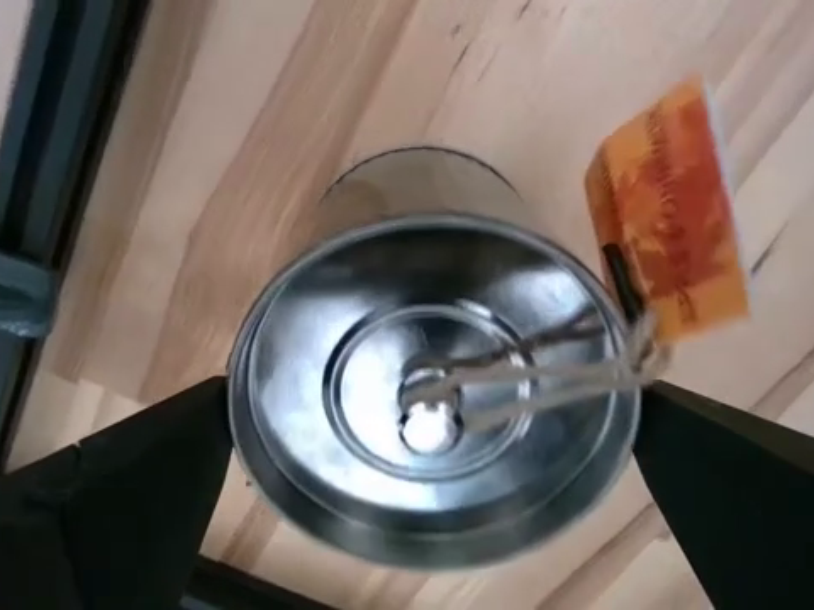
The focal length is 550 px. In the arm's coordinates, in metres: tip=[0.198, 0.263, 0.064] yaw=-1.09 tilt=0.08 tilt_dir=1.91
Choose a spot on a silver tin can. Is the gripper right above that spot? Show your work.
Silver tin can: at (431, 422)
Where the gripper would land: (436, 405)
Gap right in the picture ≈ -0.002 m
Gap up in the picture ≈ 0.010 m, ignoring height (the point only appears below the landing spot because of the viewpoint)
Picture right, in the arm's axes = (cos(yaw), sin(yaw)) = (cos(-1.09), sin(-1.09)) = (0.462, -0.887)
Picture up, in the arm's axes = (-sin(yaw), cos(yaw)) = (0.887, 0.462)
Move = gap right * picture right + gap up * picture up = -0.002 * (0.462, -0.887) + 0.010 * (0.887, 0.462) = (0.008, 0.006) m
New position = tip + move = (0.198, 0.263) + (0.008, 0.006) = (0.206, 0.269) m
Distance to move = sqrt(0.008^2 + 0.006^2) = 0.010 m
Lined up (within 0.02 m)? 0.010 < 0.02, so yes
